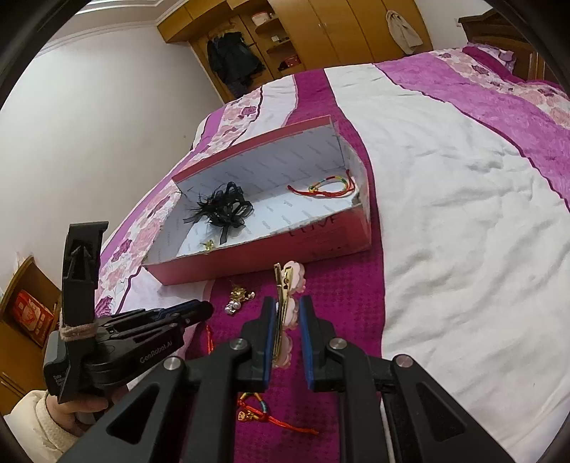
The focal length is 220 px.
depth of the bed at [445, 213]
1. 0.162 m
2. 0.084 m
1
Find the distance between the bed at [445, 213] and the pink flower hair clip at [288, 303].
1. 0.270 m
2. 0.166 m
2
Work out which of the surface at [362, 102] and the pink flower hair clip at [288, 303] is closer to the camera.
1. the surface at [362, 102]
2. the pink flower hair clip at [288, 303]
2
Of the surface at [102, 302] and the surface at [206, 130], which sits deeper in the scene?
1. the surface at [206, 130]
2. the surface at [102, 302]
1
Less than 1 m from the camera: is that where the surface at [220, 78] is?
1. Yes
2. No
2
